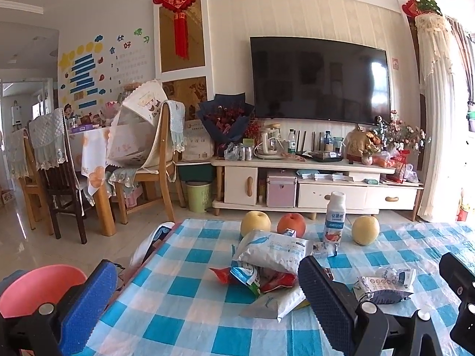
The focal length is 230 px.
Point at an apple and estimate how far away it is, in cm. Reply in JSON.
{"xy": [256, 219], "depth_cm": 54.3}
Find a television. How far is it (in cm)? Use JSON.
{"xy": [303, 78], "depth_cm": 148.6}
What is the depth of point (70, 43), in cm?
194.2
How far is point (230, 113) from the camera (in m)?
1.634
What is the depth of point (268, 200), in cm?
159.2
